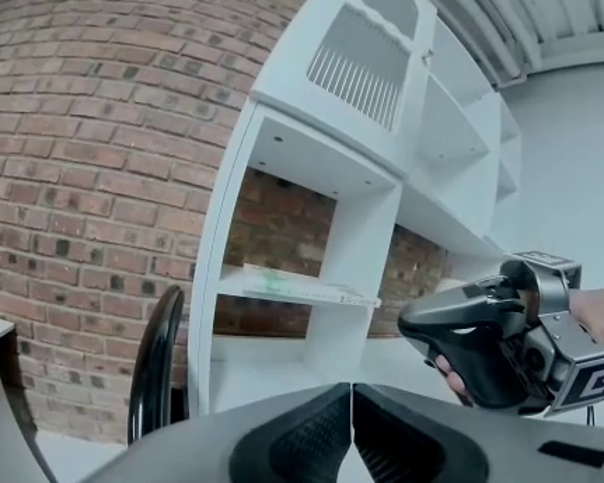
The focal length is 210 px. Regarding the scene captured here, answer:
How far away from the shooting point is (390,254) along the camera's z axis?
2.517 ft

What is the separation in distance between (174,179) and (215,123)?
6.97 inches

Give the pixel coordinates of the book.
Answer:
(282,284)

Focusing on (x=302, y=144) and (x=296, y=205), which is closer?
(x=302, y=144)

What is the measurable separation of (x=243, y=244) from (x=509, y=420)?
1.954 feet

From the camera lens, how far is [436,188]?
0.717 m

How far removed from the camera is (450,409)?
0.052m

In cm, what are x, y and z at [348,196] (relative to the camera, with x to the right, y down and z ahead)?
(11.2, -11.4, 52.5)

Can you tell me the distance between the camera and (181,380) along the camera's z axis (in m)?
0.504

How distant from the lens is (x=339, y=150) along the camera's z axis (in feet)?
1.085

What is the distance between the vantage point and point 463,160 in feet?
2.075

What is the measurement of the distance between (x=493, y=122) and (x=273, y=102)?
79.4cm

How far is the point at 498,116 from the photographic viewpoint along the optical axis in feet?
1.767

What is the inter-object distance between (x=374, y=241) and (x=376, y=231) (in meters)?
0.020

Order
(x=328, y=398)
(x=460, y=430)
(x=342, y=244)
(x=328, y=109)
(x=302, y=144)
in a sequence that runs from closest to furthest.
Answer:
(x=460, y=430) < (x=328, y=398) < (x=328, y=109) < (x=302, y=144) < (x=342, y=244)

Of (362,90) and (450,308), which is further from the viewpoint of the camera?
(362,90)

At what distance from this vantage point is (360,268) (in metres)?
0.409

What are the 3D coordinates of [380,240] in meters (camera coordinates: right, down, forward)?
(0.144, -0.006, 0.376)
